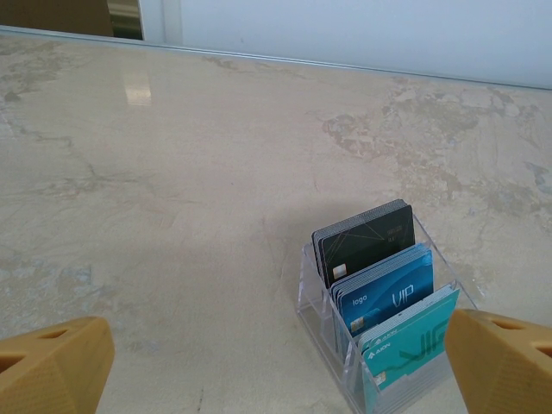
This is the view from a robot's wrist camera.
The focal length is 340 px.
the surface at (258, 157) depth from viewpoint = 37.2 centimetres.
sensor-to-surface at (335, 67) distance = 52.2 centimetres.
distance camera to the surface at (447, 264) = 31.5 centimetres.
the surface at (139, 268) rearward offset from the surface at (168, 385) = 4.8 centimetres.
